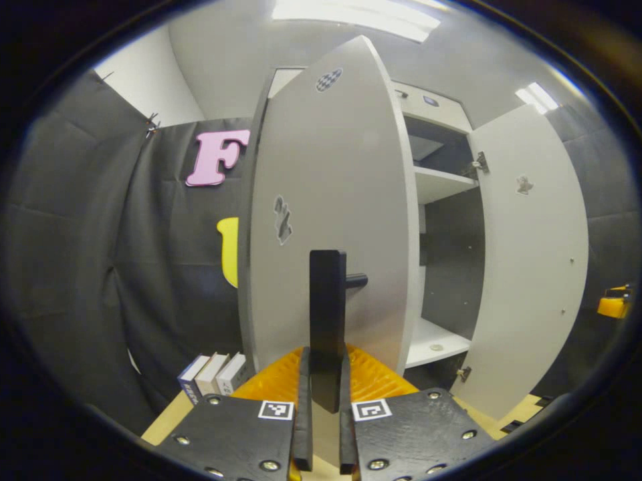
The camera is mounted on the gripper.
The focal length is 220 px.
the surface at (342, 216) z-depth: 172 millimeters.
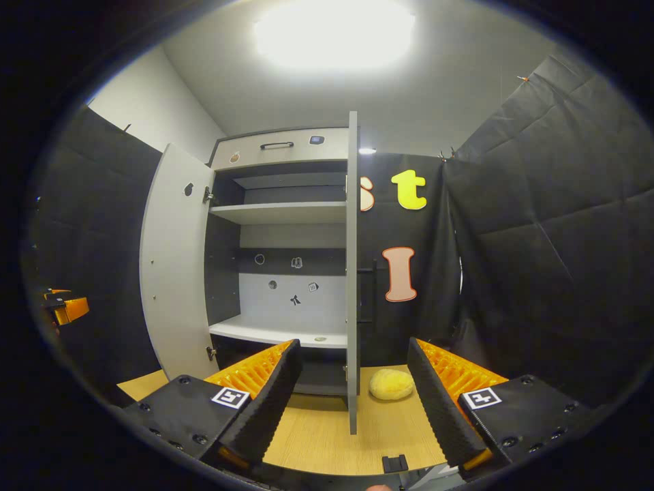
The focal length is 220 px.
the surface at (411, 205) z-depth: 1147 millimeters.
